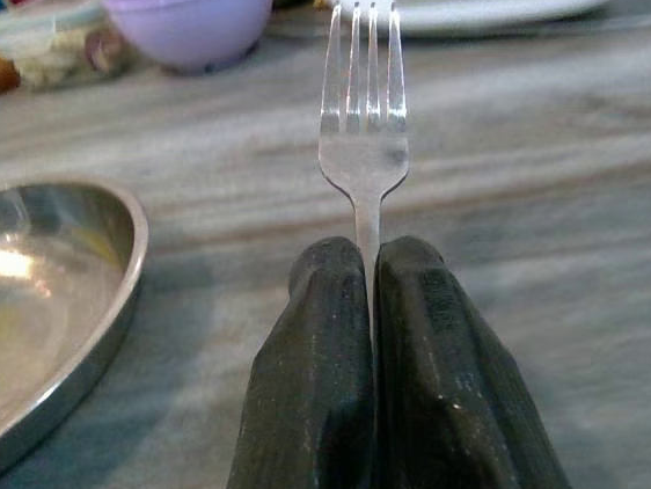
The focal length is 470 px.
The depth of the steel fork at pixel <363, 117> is 13.3 centimeters.
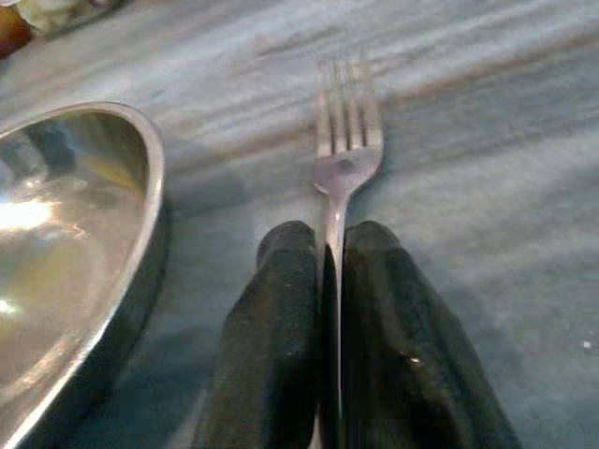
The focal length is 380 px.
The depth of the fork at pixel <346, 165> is 12.3 centimeters.
